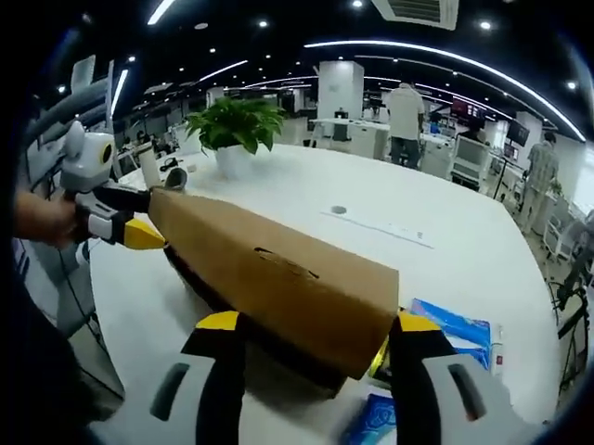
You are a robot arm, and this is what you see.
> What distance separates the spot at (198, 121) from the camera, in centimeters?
Roughly 55.2 centimeters.
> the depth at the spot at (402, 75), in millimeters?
Estimated at 4154 millimeters.
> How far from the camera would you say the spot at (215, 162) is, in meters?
The depth is 0.880 meters.
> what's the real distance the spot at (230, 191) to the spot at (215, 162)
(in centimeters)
I'd say 43.0 centimeters.
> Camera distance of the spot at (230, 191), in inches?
Looks like 23.2 inches.
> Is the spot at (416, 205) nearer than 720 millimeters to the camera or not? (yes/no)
Yes.
